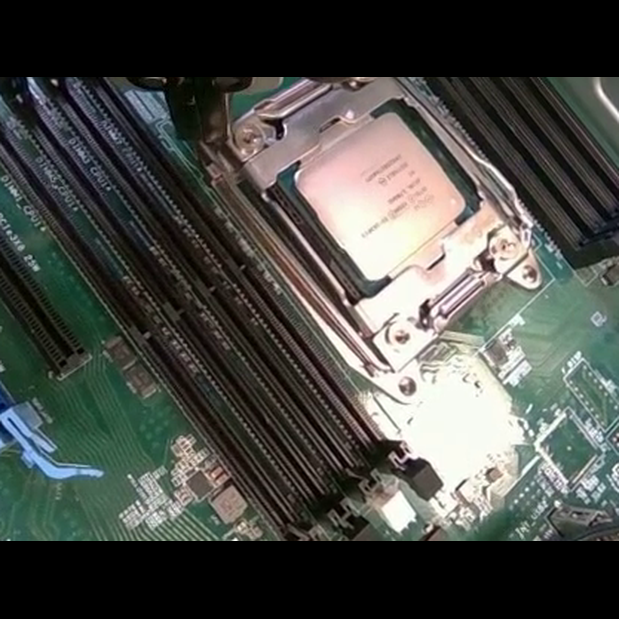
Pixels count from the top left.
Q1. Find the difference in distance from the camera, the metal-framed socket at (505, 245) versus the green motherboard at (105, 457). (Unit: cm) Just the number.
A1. 4.3

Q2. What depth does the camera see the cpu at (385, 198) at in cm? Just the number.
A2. 16.8

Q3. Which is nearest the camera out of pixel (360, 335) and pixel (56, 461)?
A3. pixel (56, 461)

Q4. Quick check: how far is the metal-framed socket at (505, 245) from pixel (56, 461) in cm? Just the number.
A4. 14.0

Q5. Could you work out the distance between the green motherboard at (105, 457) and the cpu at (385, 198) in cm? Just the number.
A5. 10.2

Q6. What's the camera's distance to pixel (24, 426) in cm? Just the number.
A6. 12.0

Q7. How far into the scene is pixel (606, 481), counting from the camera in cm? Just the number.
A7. 18.3

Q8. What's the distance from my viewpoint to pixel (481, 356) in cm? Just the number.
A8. 17.8

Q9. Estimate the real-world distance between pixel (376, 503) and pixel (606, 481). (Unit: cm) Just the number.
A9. 8.3

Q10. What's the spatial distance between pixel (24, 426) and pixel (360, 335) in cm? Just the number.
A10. 8.7

